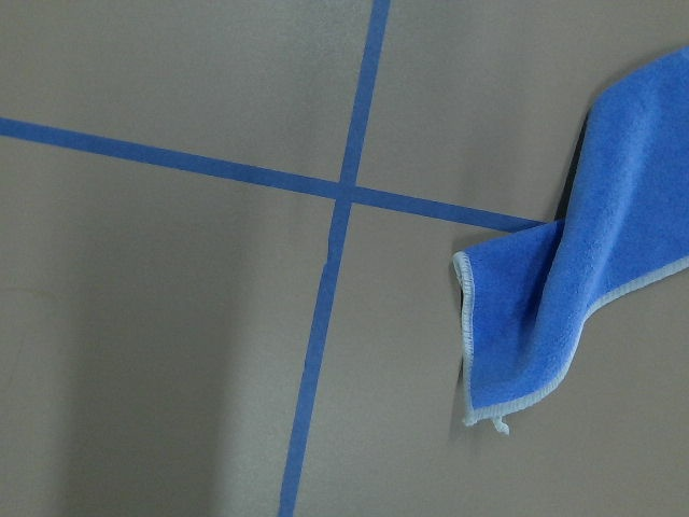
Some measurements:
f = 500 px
Depth reading at the point at column 252, row 139? 29.4 cm
Depth reading at the point at column 378, row 419? 30.6 cm
Depth reading at the point at column 234, row 257? 29.6 cm
Depth reading at the point at column 570, row 280? 29.1 cm
Depth reading at the point at column 74, row 281? 29.0 cm
Depth reading at the point at column 629, row 315? 31.5 cm
what is distance of the point at column 241, row 274 to the camera 29.6 cm
